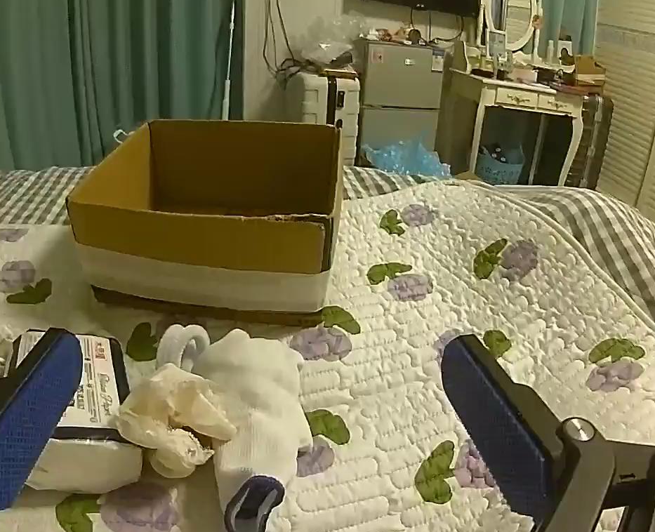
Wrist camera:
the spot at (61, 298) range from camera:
1.2 feet
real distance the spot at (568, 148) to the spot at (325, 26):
4.9 feet
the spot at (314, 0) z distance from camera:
6.1 feet
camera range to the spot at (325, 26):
5.9 feet
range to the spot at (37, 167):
4.9 feet
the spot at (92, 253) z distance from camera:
1.1 feet
